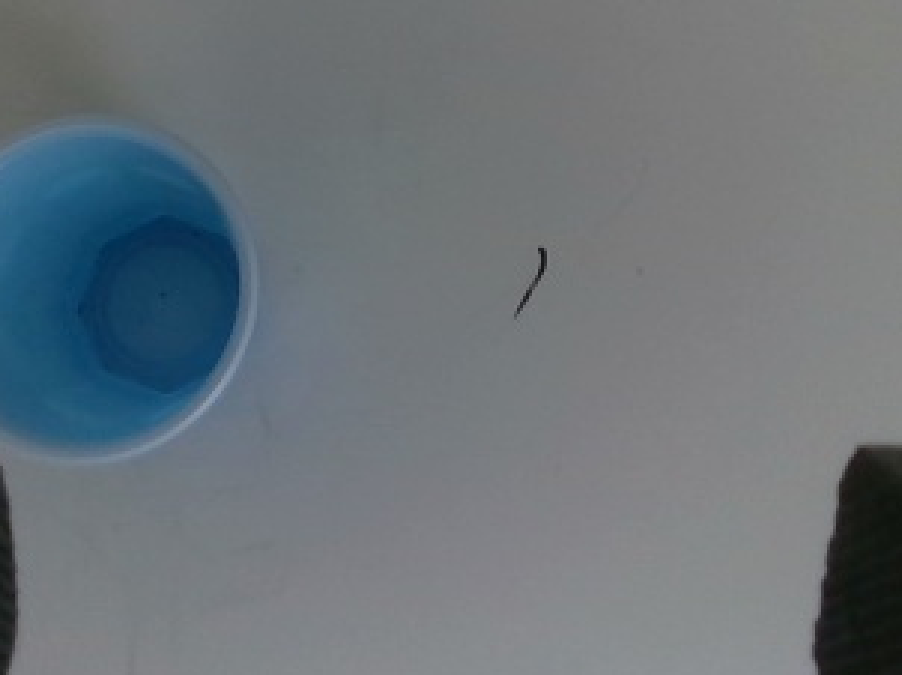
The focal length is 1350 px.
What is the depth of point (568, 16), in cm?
35.4
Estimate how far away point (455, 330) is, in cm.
34.3
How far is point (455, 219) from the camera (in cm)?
34.8
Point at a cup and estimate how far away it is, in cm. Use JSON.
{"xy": [91, 285], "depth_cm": 35.2}
